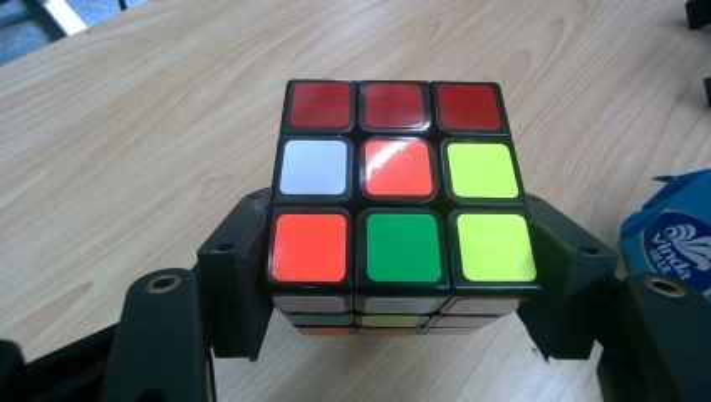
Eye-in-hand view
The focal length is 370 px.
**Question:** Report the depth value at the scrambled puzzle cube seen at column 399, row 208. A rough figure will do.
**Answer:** Roughly 8 centimeters.

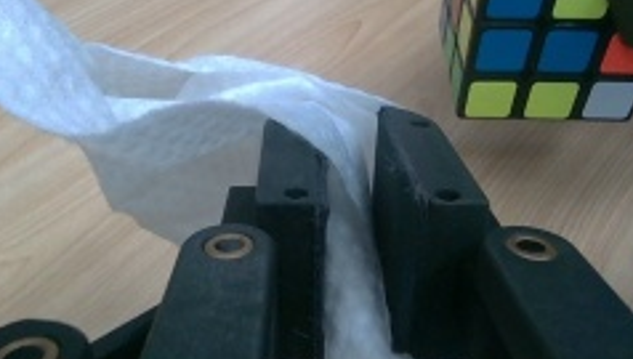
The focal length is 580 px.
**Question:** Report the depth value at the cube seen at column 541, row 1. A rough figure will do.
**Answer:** Roughly 16 centimeters.

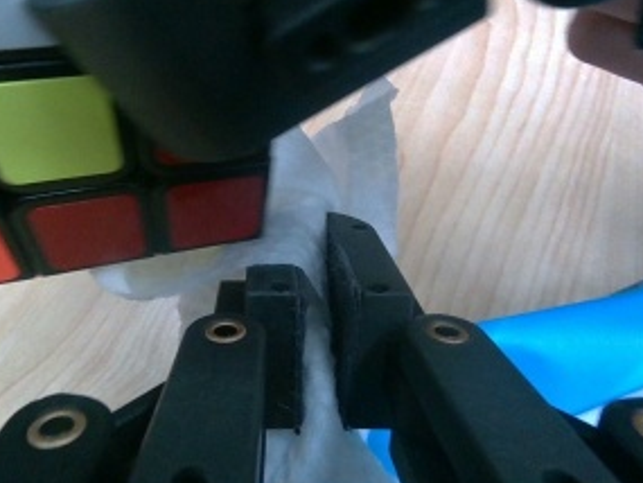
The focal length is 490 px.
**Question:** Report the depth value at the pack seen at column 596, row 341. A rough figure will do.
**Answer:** Roughly 10 centimeters.

